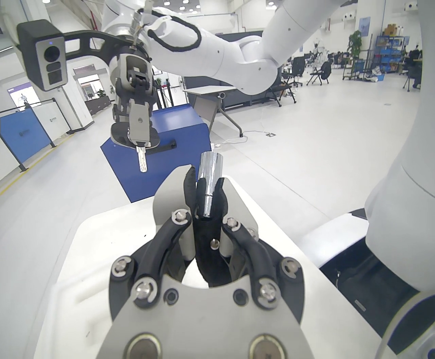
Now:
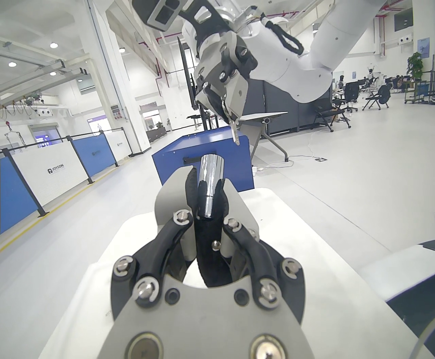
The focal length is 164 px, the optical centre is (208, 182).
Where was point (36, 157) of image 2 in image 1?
out of view
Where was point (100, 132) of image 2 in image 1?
[25, 105]
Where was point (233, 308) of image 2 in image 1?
on the gripper
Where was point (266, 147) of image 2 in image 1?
[222, 122]
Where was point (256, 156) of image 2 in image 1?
[213, 131]
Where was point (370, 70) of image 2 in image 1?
[316, 44]
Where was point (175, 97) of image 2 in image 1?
hidden
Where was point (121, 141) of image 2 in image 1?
[54, 115]
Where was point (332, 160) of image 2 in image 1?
[280, 135]
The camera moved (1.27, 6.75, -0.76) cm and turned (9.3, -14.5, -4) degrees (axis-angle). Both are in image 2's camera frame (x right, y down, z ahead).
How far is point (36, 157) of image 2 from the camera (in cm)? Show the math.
Same point in image 1: out of view, so can't triangulate
Depth ≈ 269.4 cm
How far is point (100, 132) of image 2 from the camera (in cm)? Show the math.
Same point in image 1: (25, 105)
Lens distortion: too large to triangulate
Depth ≈ 464.9 cm
